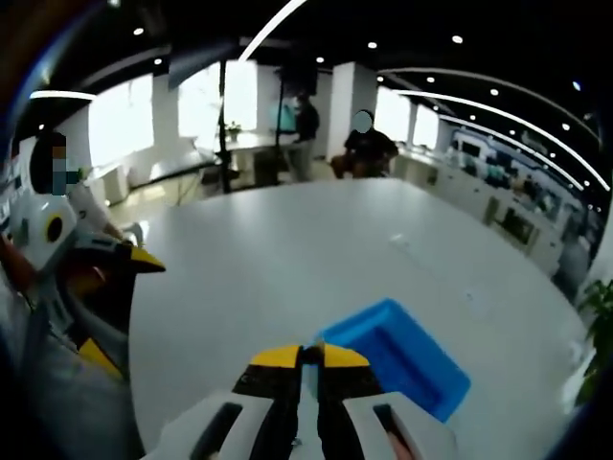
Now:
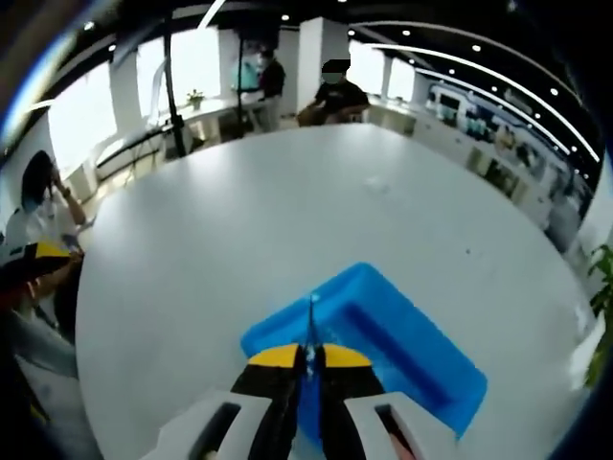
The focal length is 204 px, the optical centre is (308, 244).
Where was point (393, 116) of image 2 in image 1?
[417, 165]
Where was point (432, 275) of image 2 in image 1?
[435, 314]
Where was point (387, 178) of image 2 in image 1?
[408, 235]
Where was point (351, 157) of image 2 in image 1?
[379, 214]
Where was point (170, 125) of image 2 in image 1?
[219, 159]
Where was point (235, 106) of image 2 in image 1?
[272, 146]
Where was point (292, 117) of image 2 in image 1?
[323, 159]
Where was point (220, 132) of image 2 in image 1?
[254, 166]
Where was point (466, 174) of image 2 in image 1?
[478, 229]
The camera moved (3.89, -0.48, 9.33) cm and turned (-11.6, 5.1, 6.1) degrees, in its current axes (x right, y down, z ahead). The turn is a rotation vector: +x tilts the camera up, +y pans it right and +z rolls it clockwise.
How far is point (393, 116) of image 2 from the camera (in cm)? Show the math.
Match in image 1: (417, 165)
Lens distortion: too large to triangulate
Depth ≈ 254.2 cm
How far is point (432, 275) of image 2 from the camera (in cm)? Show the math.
Match in image 1: (435, 314)
Lens distortion: too large to triangulate
Depth ≈ 23.4 cm
